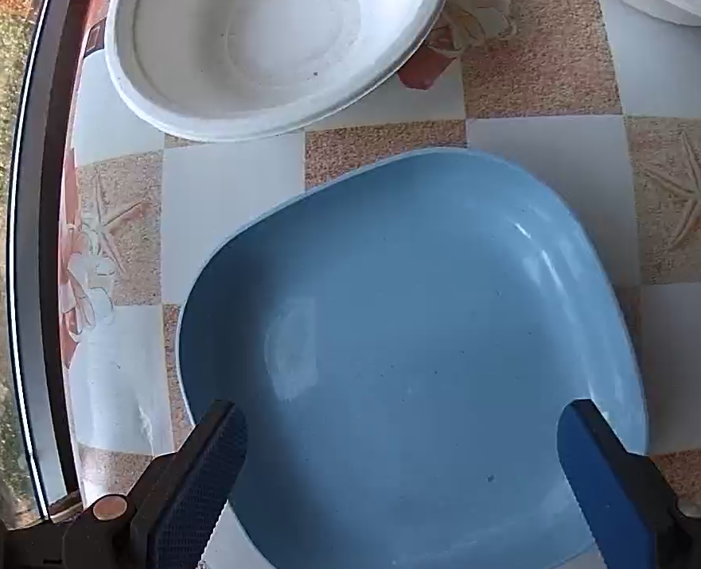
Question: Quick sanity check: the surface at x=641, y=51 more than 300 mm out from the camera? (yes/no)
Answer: No.

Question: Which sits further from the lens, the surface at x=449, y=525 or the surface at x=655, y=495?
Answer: The surface at x=449, y=525.

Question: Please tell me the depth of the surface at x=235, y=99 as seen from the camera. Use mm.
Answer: About 187 mm.

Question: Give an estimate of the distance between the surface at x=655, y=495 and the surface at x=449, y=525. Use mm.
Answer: About 120 mm.

